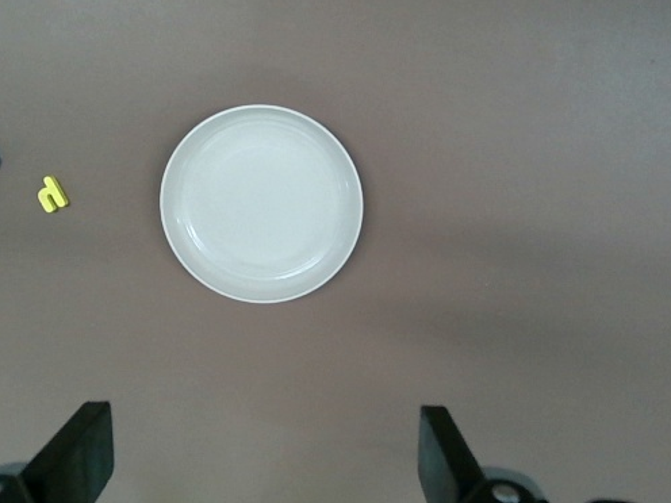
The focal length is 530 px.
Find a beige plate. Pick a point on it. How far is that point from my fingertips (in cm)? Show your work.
Where the fingertips would meet: pixel (270, 417), depth ≈ 16.4 cm
Beige plate: pixel (261, 203), depth ≈ 53.3 cm
Ahead = object depth - fingertip depth = 53.3 - 16.4 = 36.9 cm
Right of the fingertips ≈ -3.3 cm
Down from the fingertips ≈ -8.3 cm
Straight-line distance = √(ahead² + right² + down²) = √(36.9² + (-3.3)² + (-8.3)²) = 38.0 cm
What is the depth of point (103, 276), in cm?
56.2
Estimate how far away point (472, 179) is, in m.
0.526
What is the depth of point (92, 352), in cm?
58.5
